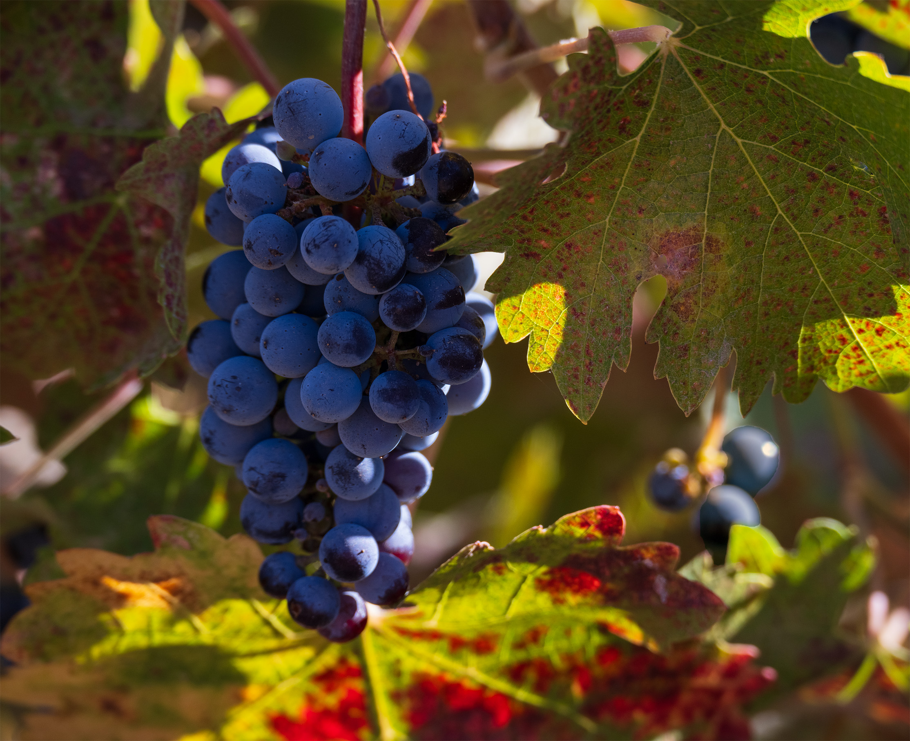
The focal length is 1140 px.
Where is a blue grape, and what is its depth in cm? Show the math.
Pixel: (308, 113)
Opposite edges: (299, 79), (315, 146)
Span in pixels = sqrt((315 - 299)^2 + (146 - 79)^2) = 69 px
Real span: about 1.4 cm
Depth = focal length * real span / span in pixels = 1140 * 1.4 / 69 = 23.1 cm
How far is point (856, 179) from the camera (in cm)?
25.9
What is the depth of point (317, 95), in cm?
23.8
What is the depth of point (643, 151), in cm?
25.7
